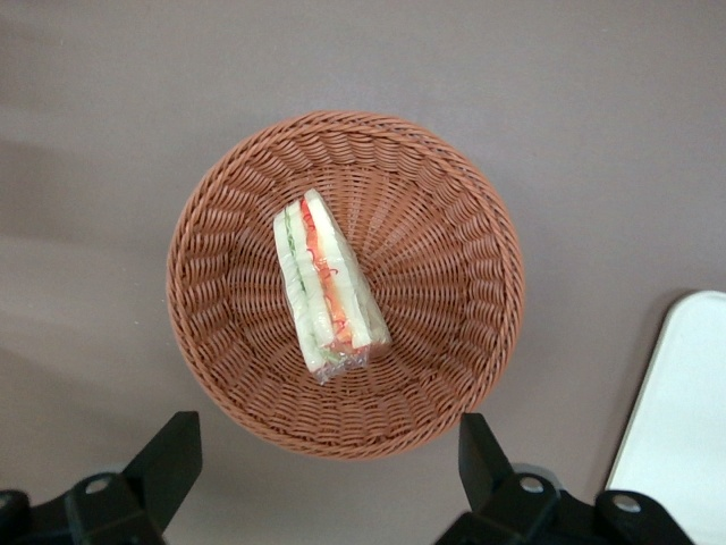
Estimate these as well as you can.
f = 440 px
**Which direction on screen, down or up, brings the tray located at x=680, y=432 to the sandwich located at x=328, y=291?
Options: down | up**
up

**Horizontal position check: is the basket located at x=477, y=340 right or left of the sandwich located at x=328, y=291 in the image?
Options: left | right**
right

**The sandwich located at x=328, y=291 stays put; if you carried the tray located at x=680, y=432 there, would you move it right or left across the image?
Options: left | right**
left

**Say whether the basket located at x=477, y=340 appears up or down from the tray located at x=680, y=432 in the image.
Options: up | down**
up

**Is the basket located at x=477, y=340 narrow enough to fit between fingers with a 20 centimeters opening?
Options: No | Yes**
No

